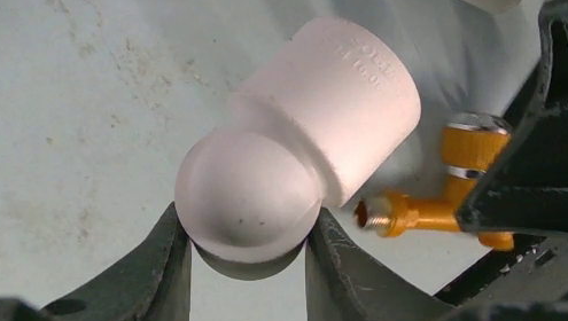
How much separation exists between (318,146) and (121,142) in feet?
0.567

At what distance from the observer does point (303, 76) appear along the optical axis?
4.14 inches

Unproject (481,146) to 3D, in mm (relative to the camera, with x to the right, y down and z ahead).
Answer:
(113, -8, 288)

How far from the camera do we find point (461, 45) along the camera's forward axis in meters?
0.317

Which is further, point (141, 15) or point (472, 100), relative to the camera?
point (472, 100)

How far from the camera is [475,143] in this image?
28.9cm

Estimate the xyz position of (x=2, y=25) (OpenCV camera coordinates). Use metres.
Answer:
(-0.135, -0.065, 0.228)

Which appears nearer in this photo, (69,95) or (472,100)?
(69,95)

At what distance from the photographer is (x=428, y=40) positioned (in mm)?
309

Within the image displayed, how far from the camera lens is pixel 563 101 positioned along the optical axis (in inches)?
7.60

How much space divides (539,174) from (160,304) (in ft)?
0.614

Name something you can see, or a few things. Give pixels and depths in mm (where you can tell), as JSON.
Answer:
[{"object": "white elbow fitting", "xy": [300, 148], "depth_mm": 103}, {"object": "orange faucet", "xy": [449, 194]}]

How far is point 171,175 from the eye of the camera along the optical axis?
0.258m

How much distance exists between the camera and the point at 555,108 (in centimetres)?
19.6

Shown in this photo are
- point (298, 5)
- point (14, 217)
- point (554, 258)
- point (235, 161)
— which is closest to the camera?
point (235, 161)

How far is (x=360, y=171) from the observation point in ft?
0.358

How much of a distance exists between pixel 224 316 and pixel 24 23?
0.182 metres

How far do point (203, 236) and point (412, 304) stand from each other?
1.89 inches
